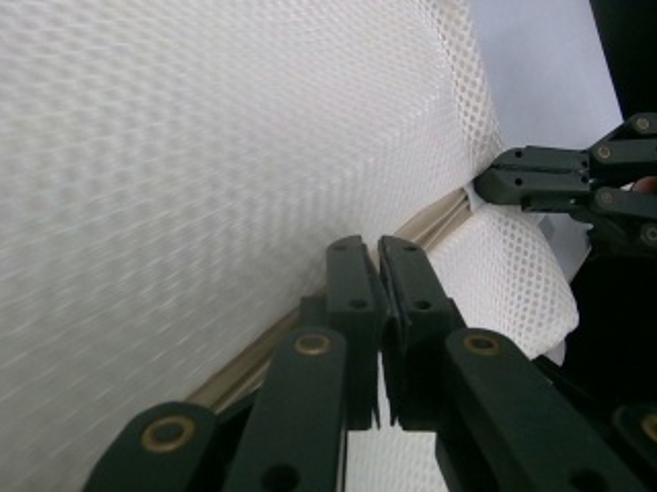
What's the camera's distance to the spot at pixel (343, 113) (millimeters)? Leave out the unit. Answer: 141
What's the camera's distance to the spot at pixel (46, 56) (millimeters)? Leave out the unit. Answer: 90
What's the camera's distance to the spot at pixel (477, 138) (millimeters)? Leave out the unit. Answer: 190
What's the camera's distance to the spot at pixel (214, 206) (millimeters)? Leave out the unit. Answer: 108
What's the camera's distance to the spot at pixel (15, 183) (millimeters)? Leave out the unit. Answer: 85
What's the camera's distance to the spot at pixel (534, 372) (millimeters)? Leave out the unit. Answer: 63
